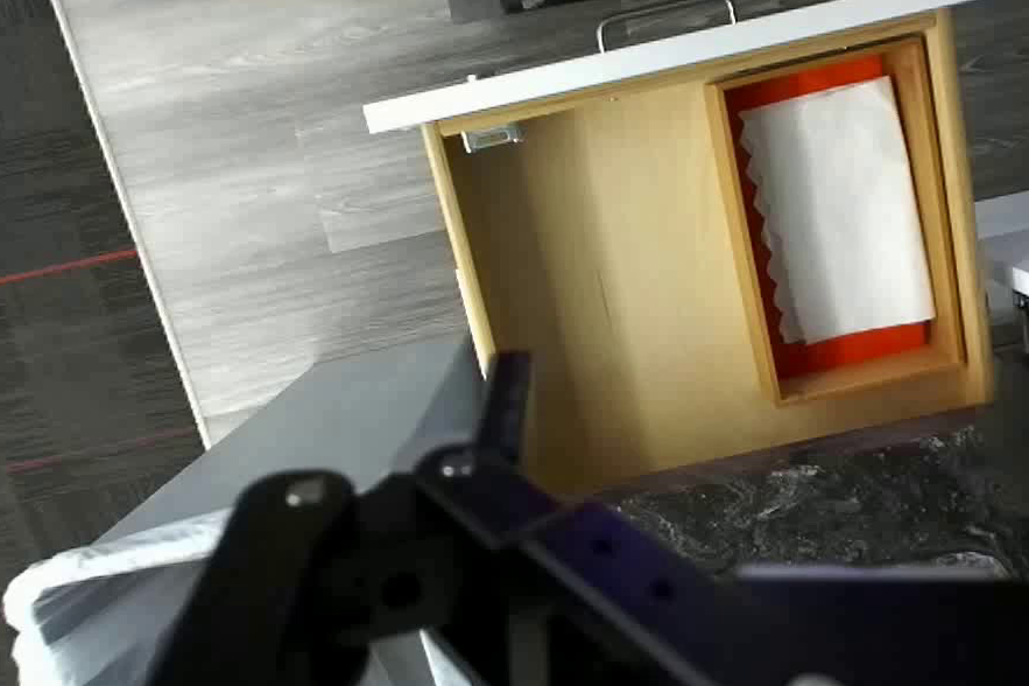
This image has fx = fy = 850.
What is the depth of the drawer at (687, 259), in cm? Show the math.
Actual span ≈ 38.6 cm
Edges: (464, 300), (971, 208)
Span in pixels = √((971 - 464)² + (300 - 208)²) = 515 px
Depth = focal length × actual span / span in pixels = 850 × 38.6 / 515 = 63.7 cm
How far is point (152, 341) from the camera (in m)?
1.463
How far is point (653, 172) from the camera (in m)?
0.690
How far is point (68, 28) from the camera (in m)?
1.334
